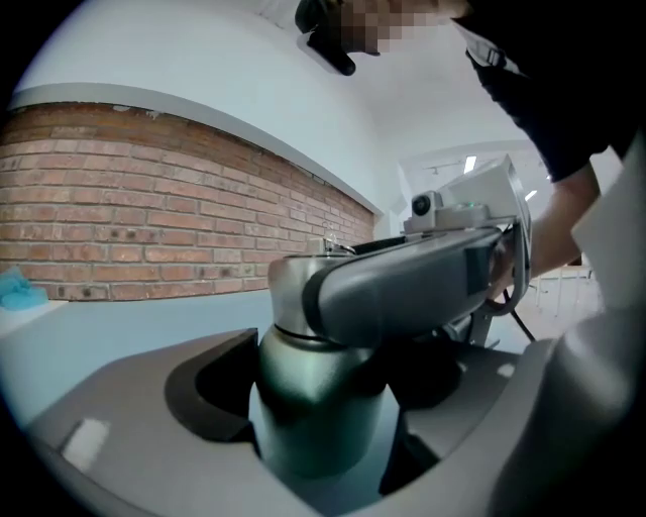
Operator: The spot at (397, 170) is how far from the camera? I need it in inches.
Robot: roughly 55.7in
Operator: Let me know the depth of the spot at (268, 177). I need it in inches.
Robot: roughly 25.4in
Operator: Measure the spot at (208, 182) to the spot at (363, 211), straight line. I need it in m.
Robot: roughly 1.281m
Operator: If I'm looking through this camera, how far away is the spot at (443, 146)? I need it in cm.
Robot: roughly 115.8cm
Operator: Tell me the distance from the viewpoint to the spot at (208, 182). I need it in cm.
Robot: roughly 45.0cm
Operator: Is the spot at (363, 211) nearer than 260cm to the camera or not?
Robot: yep
